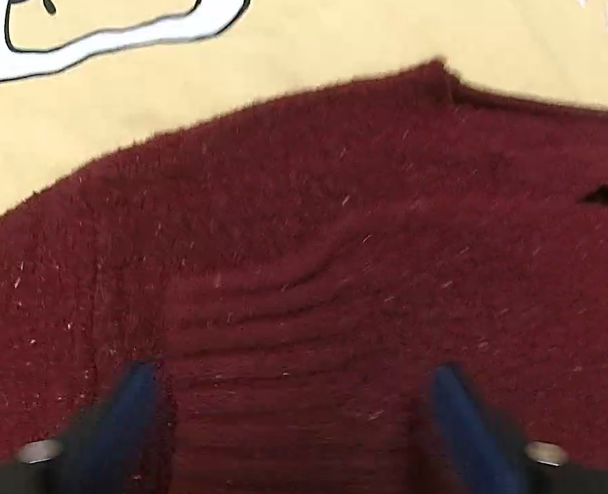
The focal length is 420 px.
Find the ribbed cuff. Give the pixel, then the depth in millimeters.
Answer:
(280,399), 141 millimeters

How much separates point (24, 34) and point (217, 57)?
17.3 cm

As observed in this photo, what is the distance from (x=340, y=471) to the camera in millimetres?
132

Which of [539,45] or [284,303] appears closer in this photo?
[284,303]

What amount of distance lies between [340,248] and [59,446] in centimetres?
11.9

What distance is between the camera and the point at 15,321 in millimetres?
144

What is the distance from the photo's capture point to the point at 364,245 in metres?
0.161

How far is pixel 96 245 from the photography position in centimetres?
15.5

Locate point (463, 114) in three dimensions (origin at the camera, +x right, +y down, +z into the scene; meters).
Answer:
(0.076, -0.063, 0.184)

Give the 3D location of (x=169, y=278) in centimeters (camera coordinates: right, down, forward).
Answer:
(-5.0, 1.2, 15.3)

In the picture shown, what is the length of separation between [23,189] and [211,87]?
0.376 ft

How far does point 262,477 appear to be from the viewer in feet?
0.427

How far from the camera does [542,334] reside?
0.498ft

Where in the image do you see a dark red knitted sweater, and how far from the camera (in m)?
[355, 269], 0.158 m

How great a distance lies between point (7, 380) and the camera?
0.135 m

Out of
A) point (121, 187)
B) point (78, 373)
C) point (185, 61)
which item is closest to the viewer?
point (78, 373)

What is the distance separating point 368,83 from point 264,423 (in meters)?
0.150

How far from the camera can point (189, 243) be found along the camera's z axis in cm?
15.8

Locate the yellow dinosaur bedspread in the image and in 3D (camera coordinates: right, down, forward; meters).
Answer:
(355, 17), at (0.033, -0.142, 0.232)
